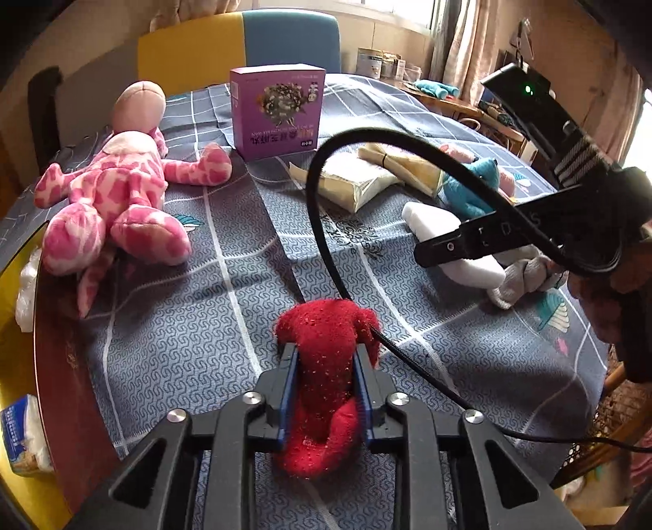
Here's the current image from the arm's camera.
**I'm trying to figure out if the surface at (424, 427) or the surface at (183, 352) is closer to the camera. Which?**
surface at (424, 427)

**I'm trying to figure out if the surface at (146, 299) or the surface at (414, 211) is closer to the camera. Which?**
surface at (146, 299)

**I'm trying to figure out if the surface at (409, 297) or the surface at (414, 389) is closer to the camera. Which?**
surface at (414, 389)

**How distant is the surface at (409, 297) from the surface at (146, 299)? (in metres) Just the number.**
0.18

**Depth reading at the surface at (351, 417)? (in metres) Just the number.**
0.09

**For the log: distance between the surface at (424, 427) and the surface at (351, 417)? (in metres) Just the number.**
0.04

